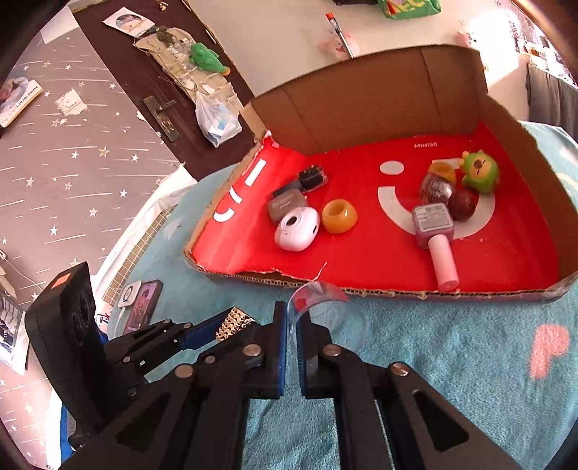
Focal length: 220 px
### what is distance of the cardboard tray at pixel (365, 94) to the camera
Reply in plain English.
The cardboard tray at pixel (365, 94) appears at a camera distance of 0.239 meters.

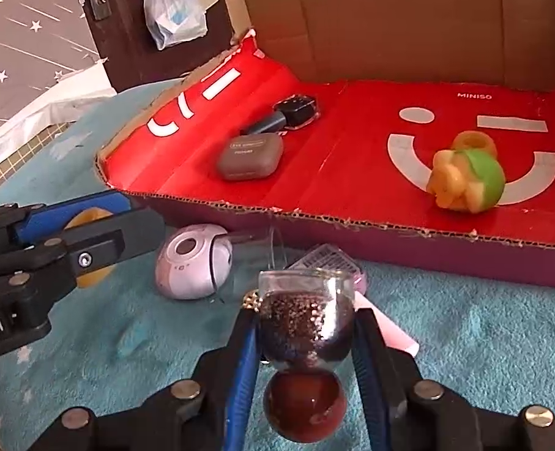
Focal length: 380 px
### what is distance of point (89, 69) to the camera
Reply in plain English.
Point (89, 69) appears at a camera distance of 0.780 meters.

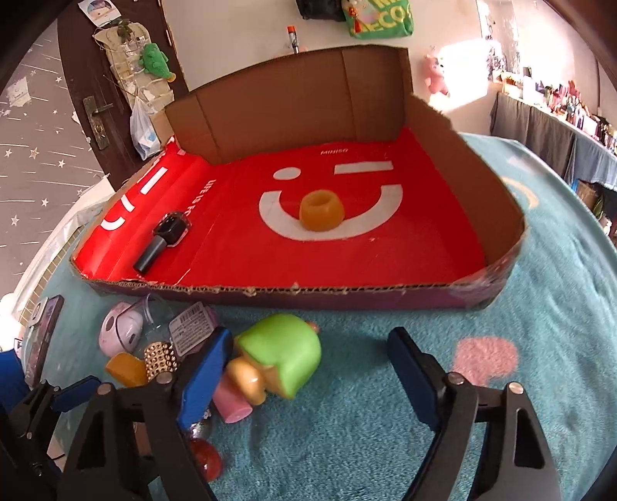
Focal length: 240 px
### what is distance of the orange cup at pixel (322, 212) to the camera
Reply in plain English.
The orange cup at pixel (322, 212) appears at a camera distance of 0.173 meters.

